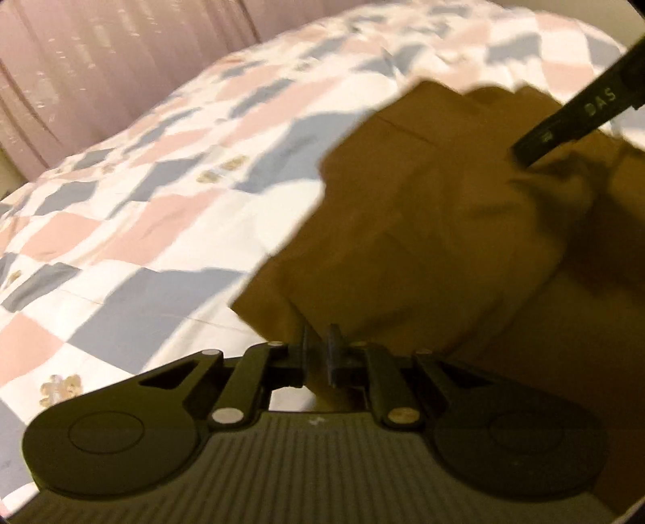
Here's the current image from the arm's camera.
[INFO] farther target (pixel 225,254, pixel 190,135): pixel 190,135
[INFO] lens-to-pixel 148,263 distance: 34.8 cm
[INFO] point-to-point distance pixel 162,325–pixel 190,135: 46.5 cm
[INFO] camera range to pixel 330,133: 38.9 cm
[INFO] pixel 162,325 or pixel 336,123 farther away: pixel 336,123
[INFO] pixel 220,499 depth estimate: 3.7 cm
